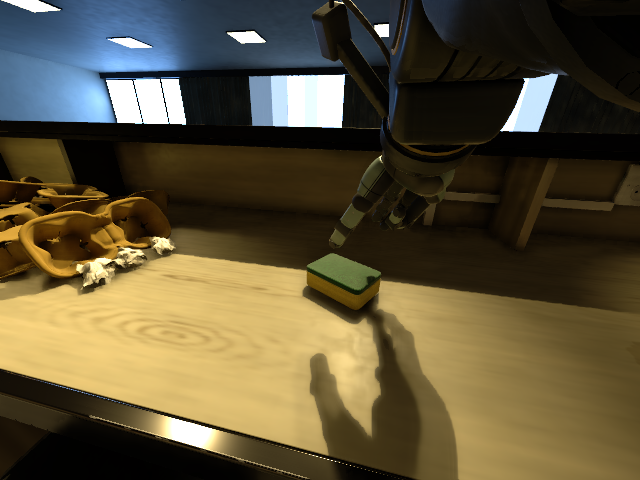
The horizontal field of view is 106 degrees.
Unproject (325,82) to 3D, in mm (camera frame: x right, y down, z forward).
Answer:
(162, -4630, 7094)

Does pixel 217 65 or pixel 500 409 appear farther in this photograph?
pixel 217 65

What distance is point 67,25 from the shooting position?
4.60 m

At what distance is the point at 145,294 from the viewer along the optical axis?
1.105 ft

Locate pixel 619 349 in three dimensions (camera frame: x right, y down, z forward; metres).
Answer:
(0.333, 0.122, 0.268)

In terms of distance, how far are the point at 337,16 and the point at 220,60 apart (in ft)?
27.55

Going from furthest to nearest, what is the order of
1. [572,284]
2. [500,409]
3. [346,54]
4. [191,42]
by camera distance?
[191,42], [572,284], [500,409], [346,54]

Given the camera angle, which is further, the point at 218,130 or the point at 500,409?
the point at 218,130

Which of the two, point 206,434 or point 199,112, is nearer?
point 206,434

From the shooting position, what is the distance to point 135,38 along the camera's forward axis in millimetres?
5151

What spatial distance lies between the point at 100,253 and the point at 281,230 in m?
0.33

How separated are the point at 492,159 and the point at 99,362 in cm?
76.3

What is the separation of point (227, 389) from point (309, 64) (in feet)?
26.79

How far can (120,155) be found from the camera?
0.76 metres

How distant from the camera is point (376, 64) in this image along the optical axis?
6503 millimetres

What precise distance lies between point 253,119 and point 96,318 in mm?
8828

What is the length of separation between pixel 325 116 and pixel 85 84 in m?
8.04

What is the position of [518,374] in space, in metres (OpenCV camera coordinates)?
(0.194, 0.132, 0.236)

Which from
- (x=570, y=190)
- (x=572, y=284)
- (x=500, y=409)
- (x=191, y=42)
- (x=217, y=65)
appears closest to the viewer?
(x=500, y=409)

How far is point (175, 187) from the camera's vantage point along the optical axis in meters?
0.77

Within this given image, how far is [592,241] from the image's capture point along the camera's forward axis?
563 millimetres

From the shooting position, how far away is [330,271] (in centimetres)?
34.5

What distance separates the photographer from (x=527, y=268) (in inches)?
17.10
